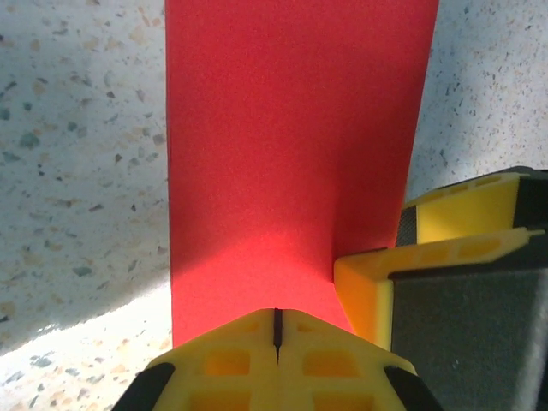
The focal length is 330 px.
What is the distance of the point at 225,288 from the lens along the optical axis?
115mm

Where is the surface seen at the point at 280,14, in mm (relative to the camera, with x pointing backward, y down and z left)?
(-98, -56, -2)

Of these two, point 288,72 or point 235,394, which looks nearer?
point 235,394

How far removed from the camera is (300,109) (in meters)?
0.11

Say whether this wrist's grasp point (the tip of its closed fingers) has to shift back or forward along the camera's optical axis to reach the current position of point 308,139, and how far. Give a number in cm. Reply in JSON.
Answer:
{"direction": "forward", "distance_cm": 1.9}

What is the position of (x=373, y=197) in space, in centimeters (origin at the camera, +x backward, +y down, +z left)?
(-12.9, -0.3, -3.9)

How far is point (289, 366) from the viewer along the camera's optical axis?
0.06 meters

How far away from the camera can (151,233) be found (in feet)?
0.32

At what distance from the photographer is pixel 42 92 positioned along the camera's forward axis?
2.90 inches

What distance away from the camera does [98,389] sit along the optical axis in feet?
0.33

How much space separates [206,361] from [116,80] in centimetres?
6.9

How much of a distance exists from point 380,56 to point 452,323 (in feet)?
0.28

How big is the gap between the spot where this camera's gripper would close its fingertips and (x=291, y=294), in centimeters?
3.5

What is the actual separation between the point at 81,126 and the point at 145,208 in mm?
26

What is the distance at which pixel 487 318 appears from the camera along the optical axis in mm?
79

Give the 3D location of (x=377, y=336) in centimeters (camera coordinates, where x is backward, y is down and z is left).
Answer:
(-9.7, 3.8, -3.0)

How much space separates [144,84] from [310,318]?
73 millimetres

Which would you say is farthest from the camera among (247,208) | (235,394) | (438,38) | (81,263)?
(438,38)

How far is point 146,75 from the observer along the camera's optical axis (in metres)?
0.09

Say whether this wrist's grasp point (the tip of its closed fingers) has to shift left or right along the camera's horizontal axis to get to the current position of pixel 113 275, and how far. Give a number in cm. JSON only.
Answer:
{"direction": "left", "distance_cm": 4.6}

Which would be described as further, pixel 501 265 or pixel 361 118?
pixel 361 118

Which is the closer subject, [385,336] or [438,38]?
[385,336]

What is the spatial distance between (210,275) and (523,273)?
0.09 meters

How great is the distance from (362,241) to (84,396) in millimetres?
107

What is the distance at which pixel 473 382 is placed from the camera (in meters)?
0.09

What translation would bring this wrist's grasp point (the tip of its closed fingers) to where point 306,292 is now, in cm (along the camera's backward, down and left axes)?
(-3.7, 0.0, -1.1)

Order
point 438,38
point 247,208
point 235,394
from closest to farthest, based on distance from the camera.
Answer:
point 235,394
point 247,208
point 438,38
